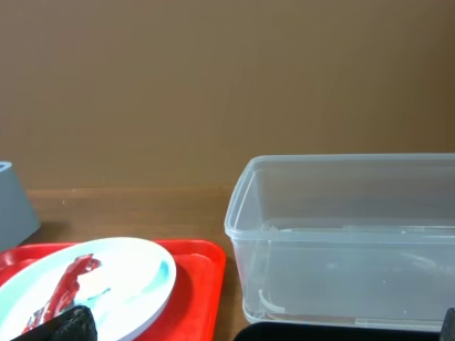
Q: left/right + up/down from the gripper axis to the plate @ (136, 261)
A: 15.4cm left, 17.4cm down
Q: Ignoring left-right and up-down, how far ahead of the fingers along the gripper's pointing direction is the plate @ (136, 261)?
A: 27.2cm
